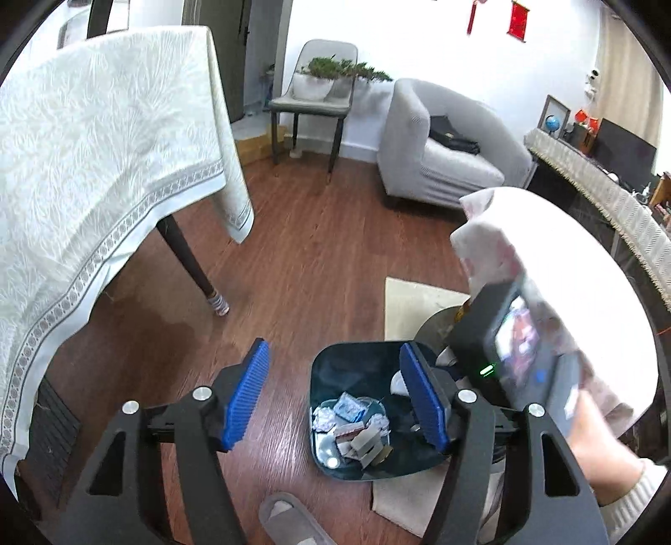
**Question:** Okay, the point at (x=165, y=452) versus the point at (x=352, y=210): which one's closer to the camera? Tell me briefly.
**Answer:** Pretty sure it's the point at (x=165, y=452).

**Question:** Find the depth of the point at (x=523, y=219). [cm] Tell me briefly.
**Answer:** 30.7 cm, roughly.

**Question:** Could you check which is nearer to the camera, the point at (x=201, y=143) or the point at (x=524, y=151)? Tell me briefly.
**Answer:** It looks like the point at (x=201, y=143) is nearer.

